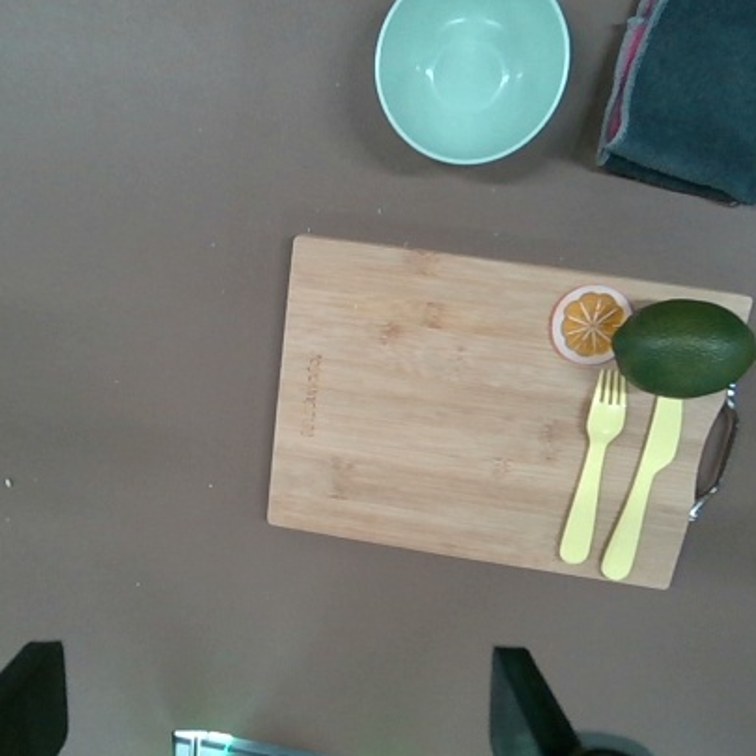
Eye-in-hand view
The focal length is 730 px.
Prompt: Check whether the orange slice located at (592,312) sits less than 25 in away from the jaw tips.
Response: Yes

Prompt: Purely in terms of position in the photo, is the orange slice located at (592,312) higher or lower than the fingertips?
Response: Higher

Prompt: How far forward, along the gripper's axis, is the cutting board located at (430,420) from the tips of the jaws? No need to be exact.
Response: Around 40 cm

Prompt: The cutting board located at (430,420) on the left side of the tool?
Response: No

